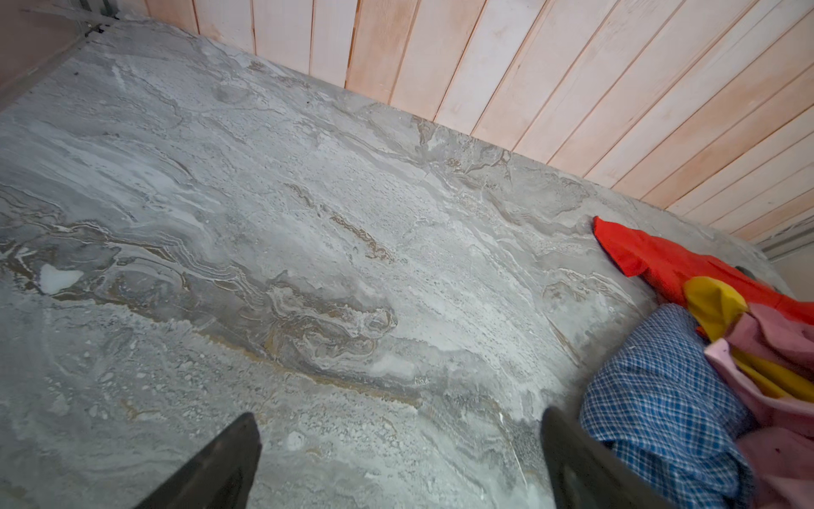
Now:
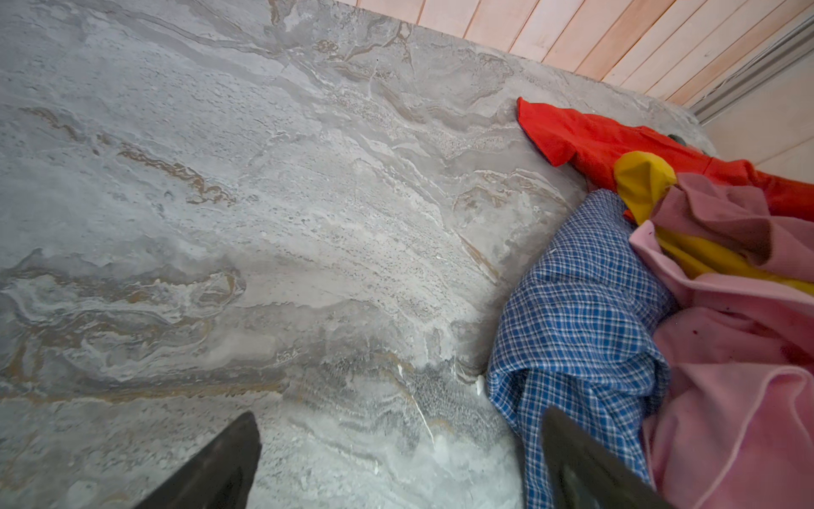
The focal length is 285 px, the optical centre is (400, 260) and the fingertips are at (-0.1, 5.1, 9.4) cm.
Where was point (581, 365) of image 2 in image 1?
[667, 448]
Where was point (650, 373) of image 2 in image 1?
[733, 474]
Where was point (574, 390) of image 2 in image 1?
[659, 470]
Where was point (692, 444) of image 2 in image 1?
out of view
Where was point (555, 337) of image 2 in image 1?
[641, 419]
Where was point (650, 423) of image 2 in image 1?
out of view
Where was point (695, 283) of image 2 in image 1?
[776, 401]
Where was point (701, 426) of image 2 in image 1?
out of view
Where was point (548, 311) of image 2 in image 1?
[633, 396]
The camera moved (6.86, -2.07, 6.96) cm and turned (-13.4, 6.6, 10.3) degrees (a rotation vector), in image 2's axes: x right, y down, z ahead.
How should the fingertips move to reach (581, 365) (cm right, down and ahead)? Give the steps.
Same point in image 1: (667, 448)
Lens distortion: small, but non-square pixels can throw off triangulation
Depth by eye ≈ 17.2 cm
Right of the camera ≈ 11.0 cm
Down from the camera ≈ 5.9 cm
From the fingertips = (right, down, depth) - fingertips = (11.0, 5.9, 17.2) - (-0.1, 5.1, 9.4) = (11.1, 0.8, 7.8) cm
Between the fingers? no
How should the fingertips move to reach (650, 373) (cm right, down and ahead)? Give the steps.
Same point in image 1: (733, 474)
Lens distortion: small, but non-square pixels can throw off triangulation
Depth by eye ≈ 17.9 cm
Right of the camera ≈ 15.7 cm
Down from the camera ≈ 6.6 cm
From the fingertips = (right, down, depth) - fingertips = (15.7, 6.6, 17.9) - (-0.1, 5.1, 9.4) = (15.8, 1.5, 8.5) cm
Between the fingers? no
